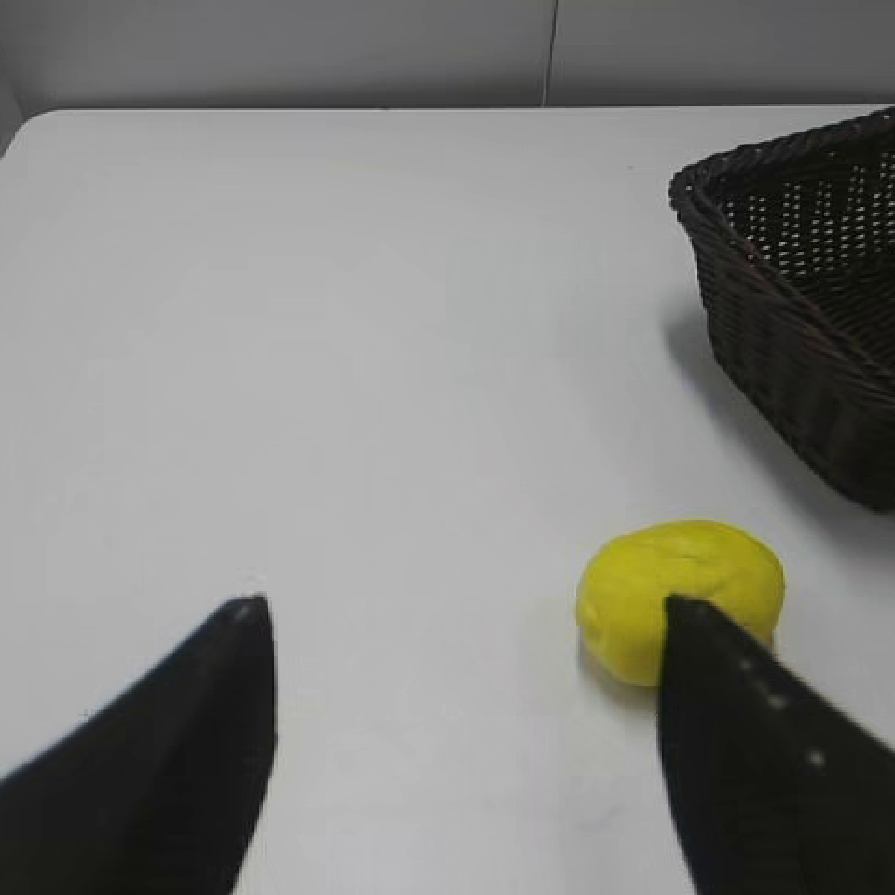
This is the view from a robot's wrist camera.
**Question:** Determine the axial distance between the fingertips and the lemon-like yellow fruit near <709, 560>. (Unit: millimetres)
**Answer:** Measured along the approach axis, the fingertips are short of the lemon-like yellow fruit near <709, 560> by 212 mm.

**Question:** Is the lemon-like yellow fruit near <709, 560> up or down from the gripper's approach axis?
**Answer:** In gripper coordinates, pointing straight at the lemon-like yellow fruit near <709, 560> requires the gripper to move down.

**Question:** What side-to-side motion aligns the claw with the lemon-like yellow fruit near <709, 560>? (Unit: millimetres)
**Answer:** Measured left/right from the fingertips, the lemon-like yellow fruit near <709, 560> sits 96 mm right.

